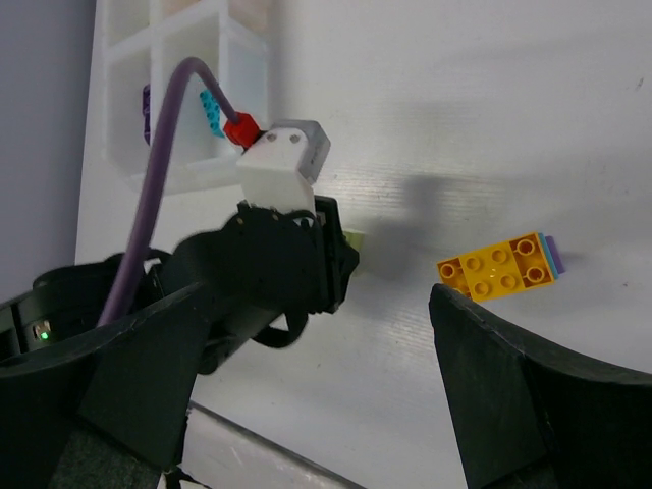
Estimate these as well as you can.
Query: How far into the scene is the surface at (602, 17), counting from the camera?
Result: 12.1 inches
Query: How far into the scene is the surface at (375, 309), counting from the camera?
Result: 16.0 inches
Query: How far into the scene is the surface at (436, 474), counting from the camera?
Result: 14.6 inches
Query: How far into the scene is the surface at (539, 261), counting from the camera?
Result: 9.1 inches
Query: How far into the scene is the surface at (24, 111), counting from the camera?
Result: 26.6 inches
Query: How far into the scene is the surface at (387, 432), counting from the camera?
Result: 15.7 inches
